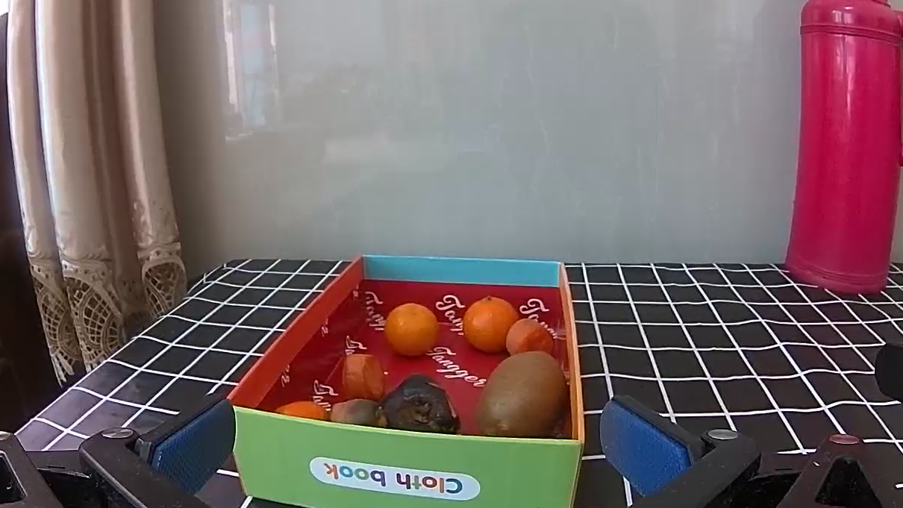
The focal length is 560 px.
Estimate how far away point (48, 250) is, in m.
0.58
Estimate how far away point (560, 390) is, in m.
0.29
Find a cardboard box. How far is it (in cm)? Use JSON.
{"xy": [413, 477], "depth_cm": 23.6}
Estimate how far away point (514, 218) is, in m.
0.64
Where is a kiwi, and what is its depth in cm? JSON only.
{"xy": [522, 392], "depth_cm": 28.6}
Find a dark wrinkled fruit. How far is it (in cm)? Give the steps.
Position in the image: (420, 405)
Edges: (382, 399), (450, 405)
Span in pixels = sqrt((450 - 382)^2 + (405 - 399)^2) = 68 px
True span: about 3.8 cm
Depth = focal length * true span / span in pixels = 560 * 3.8 / 68 = 31.3 cm
